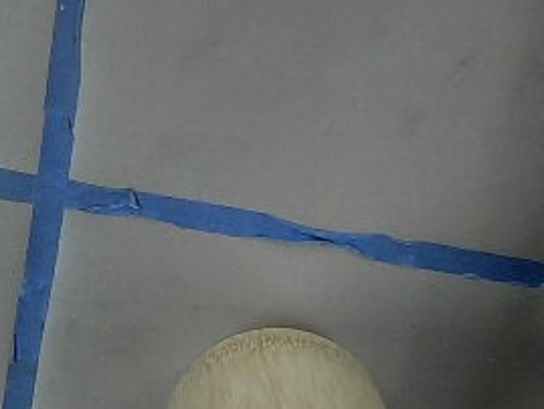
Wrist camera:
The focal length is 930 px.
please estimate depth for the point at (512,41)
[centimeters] It's about 30.3 centimeters away.
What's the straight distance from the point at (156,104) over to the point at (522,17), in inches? It comes to 4.7 inches.
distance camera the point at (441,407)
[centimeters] Maybe 34.1 centimeters.
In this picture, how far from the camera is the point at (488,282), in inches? Around 12.9 inches.
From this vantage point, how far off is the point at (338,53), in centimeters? Estimated at 29.9 centimeters.
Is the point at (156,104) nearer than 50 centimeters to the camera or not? Yes
